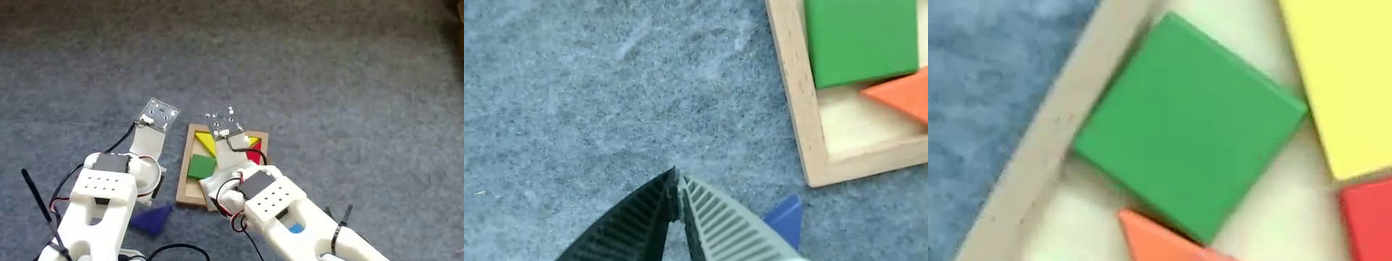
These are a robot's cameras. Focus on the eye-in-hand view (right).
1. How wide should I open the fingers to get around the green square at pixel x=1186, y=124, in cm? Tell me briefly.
Edge to edge, the green square at pixel x=1186, y=124 spans 3.6 cm.
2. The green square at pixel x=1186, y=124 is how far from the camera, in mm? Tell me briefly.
The range from the camera to the green square at pixel x=1186, y=124 is 132 mm.
